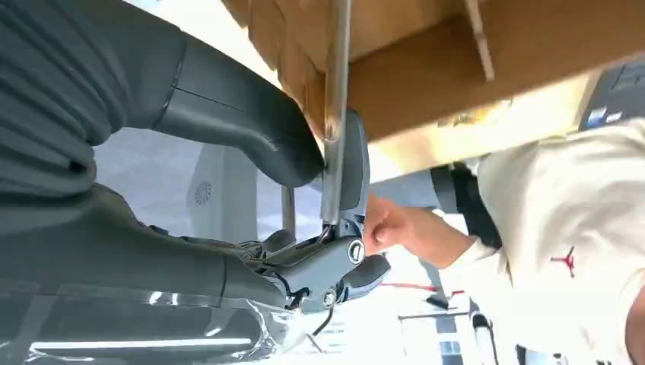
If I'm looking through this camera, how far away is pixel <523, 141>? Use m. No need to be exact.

Looks like 0.53 m.

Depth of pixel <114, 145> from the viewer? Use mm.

Depth: 1899 mm.

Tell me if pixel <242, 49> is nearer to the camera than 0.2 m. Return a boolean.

False

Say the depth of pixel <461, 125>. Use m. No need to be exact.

Pixel <461, 125> sits about 0.47 m away.

